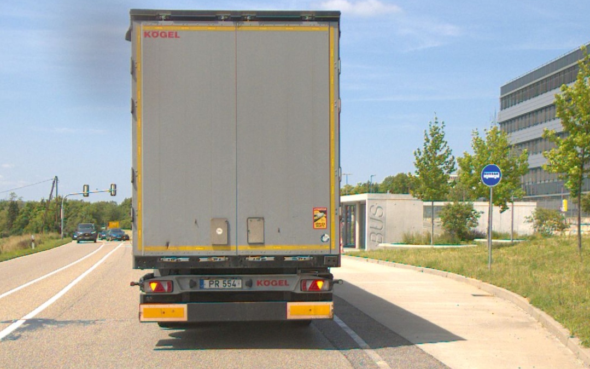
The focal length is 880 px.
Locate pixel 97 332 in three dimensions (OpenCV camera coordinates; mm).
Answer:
(-2823, 2001, 12428)

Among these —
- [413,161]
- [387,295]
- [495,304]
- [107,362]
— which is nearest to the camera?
[107,362]

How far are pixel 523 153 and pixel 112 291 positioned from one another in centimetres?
2058

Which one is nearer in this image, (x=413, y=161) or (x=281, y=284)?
(x=281, y=284)

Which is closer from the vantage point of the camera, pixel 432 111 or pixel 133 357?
pixel 133 357

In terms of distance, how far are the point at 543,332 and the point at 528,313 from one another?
280 centimetres

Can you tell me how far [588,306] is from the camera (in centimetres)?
1349

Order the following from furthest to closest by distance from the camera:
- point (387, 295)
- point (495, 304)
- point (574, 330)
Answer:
point (387, 295) > point (495, 304) > point (574, 330)

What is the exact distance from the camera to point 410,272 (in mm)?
28528

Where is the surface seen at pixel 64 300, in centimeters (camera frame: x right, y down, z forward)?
(-468, 225, 1776)

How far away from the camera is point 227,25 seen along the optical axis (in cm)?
1050

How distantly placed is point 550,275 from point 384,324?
772 cm

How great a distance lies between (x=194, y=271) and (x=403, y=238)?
32.4 meters

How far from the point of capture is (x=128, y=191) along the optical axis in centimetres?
1027

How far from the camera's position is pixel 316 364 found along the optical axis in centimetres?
979

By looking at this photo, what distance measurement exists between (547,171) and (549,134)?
3.46 feet

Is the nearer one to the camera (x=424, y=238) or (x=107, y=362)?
(x=107, y=362)

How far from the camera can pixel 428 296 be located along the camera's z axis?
19.1 metres

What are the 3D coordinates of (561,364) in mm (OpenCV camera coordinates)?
(2933, 1896, 9738)

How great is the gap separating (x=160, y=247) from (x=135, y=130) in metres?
1.35

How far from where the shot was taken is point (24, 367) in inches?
367

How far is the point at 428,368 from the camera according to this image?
9521mm

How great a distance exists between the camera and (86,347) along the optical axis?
11006mm
